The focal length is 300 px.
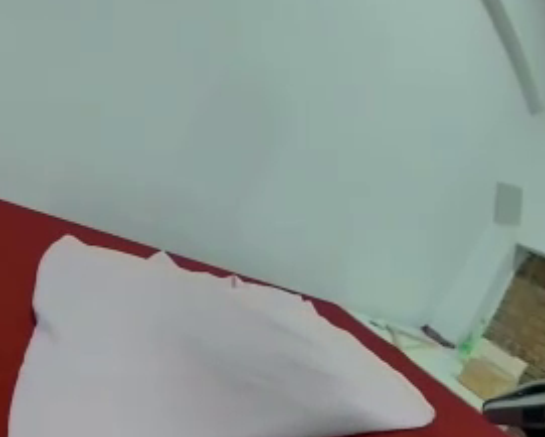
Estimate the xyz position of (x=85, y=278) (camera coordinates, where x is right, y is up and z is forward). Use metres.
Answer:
(-0.242, -0.065, 0.374)

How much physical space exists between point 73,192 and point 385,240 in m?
0.92

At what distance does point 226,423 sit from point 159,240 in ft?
1.83

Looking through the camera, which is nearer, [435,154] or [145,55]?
[145,55]

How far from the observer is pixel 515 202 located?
47.54 inches

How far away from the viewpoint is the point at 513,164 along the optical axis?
1.28m

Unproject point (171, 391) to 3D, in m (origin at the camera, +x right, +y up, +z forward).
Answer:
(-0.096, -0.146, 0.241)

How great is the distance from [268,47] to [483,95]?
935mm

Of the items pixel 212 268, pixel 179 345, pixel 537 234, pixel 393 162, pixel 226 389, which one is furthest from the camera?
pixel 537 234

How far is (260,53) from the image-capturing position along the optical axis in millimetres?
728

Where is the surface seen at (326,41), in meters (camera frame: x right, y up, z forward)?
(0.122, 0.472, 0.785)

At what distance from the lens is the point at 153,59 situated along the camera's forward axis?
64.0 cm

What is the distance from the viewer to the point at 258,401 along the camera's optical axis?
0.897 ft

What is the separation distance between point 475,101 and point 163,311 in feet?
4.33

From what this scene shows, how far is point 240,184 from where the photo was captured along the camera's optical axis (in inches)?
30.82

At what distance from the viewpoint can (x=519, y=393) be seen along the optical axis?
0.23 metres

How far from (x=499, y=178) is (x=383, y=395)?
54.63 inches

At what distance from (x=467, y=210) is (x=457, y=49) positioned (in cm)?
68.1

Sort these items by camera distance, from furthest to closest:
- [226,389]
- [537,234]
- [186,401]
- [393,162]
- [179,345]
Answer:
[537,234] → [393,162] → [179,345] → [226,389] → [186,401]

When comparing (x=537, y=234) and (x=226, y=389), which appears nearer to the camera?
(x=226, y=389)

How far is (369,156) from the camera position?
922mm

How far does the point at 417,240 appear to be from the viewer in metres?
1.11

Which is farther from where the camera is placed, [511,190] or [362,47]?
[511,190]
